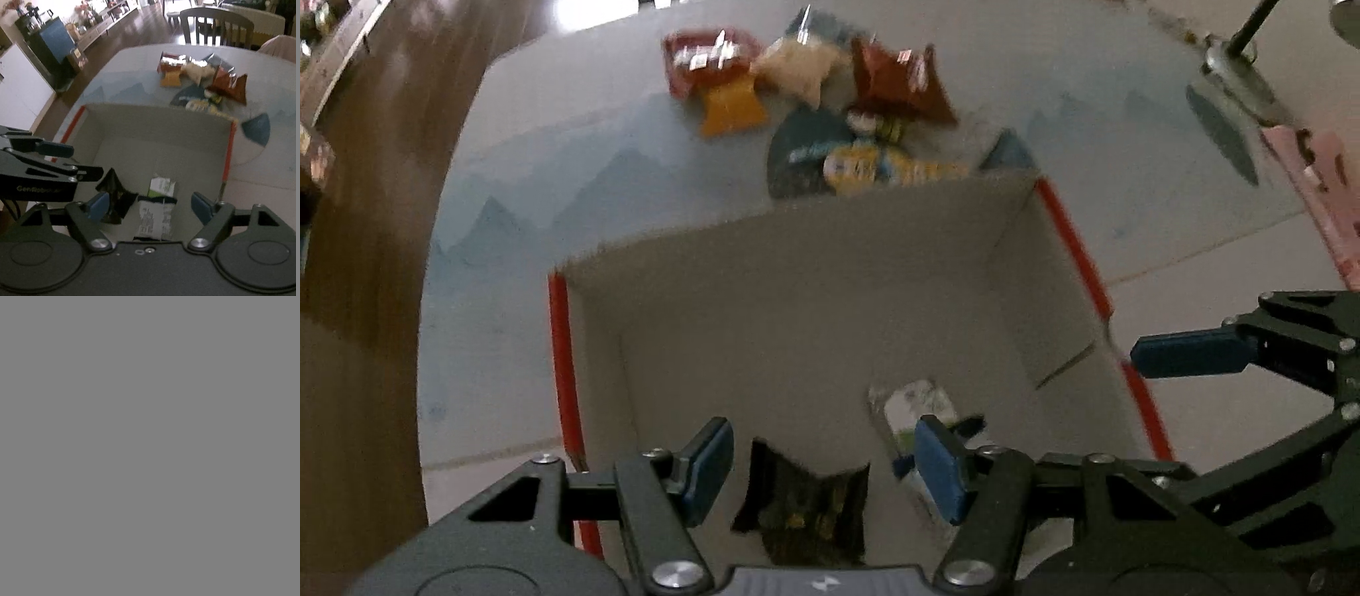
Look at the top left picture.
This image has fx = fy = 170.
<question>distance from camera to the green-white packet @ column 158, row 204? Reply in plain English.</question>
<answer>The camera is separated from the green-white packet @ column 158, row 204 by 0.256 metres.</answer>
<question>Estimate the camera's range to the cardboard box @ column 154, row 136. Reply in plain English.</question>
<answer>The cardboard box @ column 154, row 136 appears at a camera distance of 0.332 metres.</answer>
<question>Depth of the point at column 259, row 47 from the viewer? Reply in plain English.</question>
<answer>The camera's distance to the point at column 259, row 47 comes out to 1.365 metres.</answer>
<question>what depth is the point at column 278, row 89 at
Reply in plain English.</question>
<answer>The range from the camera to the point at column 278, row 89 is 0.342 metres.</answer>
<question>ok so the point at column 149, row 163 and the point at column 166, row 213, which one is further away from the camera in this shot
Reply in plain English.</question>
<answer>Ranking the point at column 149, row 163 and the point at column 166, row 213 by depth, the farther comes out as the point at column 149, row 163.</answer>
